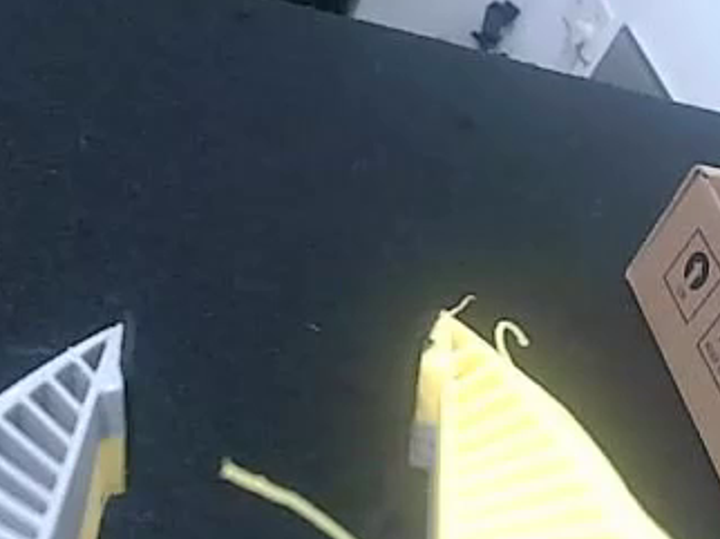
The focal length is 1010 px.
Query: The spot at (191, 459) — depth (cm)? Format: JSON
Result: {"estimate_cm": 29}
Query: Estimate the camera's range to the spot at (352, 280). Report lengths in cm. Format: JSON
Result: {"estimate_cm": 38}
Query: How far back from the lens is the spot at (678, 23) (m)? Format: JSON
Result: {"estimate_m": 1.49}
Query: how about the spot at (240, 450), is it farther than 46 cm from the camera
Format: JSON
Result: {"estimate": false}
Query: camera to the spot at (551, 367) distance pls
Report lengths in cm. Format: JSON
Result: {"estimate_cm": 37}
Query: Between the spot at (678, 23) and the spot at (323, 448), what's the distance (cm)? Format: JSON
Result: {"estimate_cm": 134}
